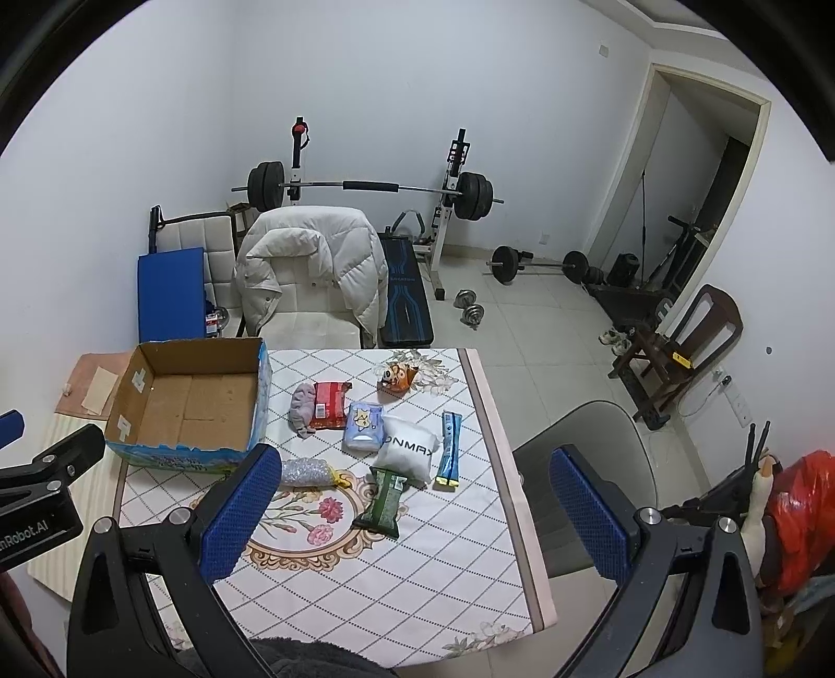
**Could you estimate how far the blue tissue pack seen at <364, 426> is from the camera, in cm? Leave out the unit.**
62.9

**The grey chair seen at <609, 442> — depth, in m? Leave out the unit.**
0.648

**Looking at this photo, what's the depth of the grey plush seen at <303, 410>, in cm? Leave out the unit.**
62.8

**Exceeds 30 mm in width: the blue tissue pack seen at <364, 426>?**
yes

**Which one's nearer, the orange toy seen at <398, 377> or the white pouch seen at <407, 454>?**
white pouch

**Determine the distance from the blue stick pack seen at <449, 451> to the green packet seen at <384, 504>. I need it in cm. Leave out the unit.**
17.4

